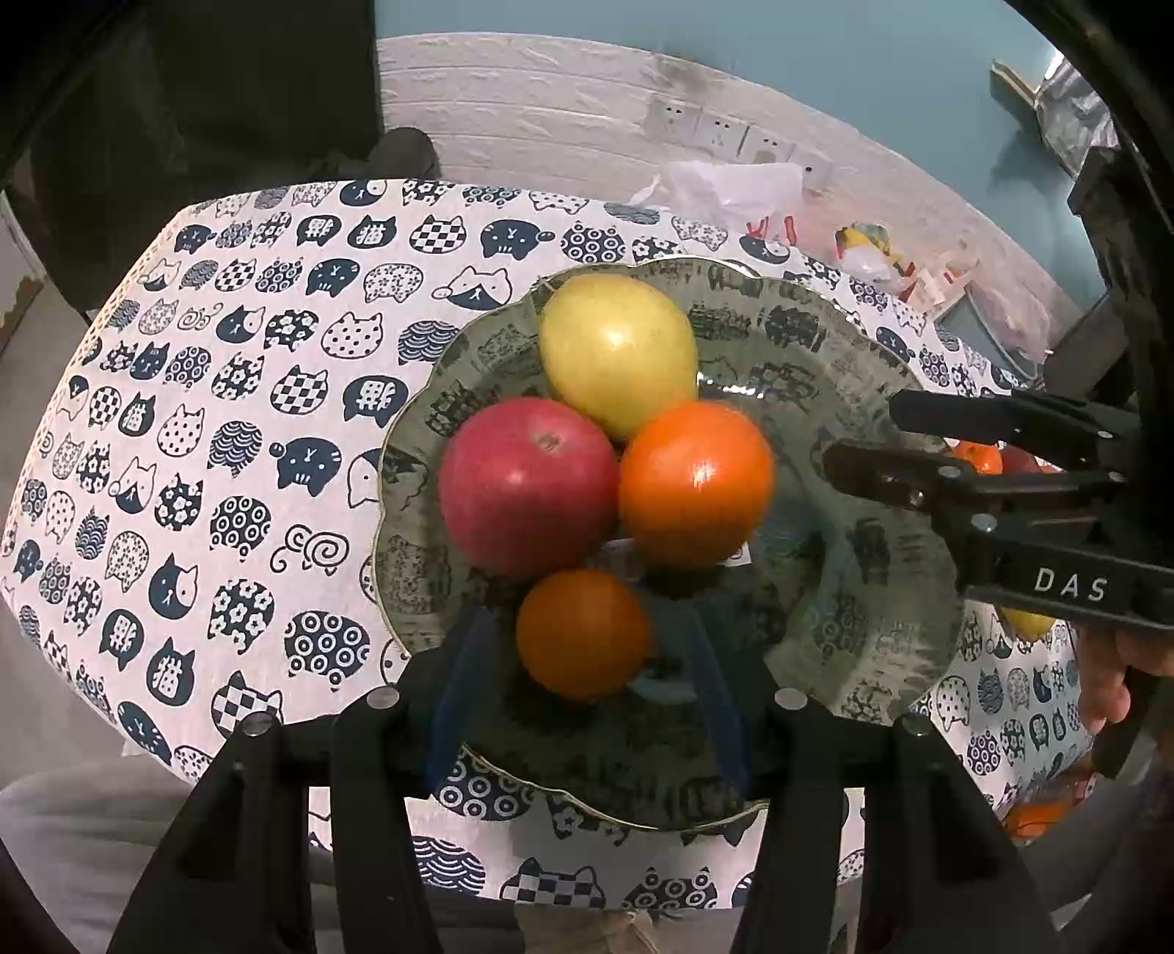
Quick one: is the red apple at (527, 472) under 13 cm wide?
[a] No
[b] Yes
[b] Yes

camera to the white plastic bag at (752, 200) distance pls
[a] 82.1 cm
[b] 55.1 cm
[b] 55.1 cm

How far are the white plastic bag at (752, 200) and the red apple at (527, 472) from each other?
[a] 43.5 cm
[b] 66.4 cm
[b] 66.4 cm

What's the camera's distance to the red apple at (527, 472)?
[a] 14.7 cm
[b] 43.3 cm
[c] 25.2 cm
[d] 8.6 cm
[a] 14.7 cm

